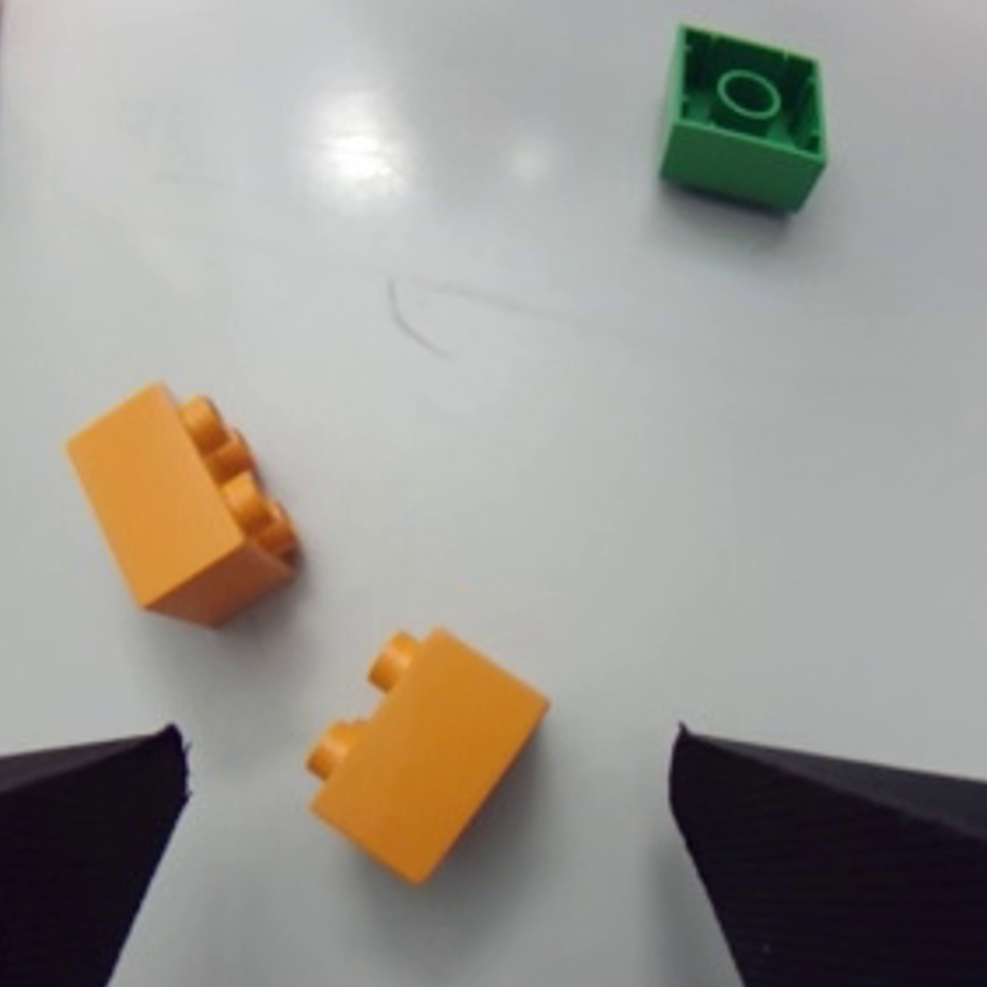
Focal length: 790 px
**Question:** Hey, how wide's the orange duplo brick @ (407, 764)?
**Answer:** 0.7 inches

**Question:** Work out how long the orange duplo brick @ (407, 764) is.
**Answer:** 1.1 inches

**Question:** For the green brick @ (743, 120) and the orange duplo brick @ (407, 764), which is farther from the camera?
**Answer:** The green brick

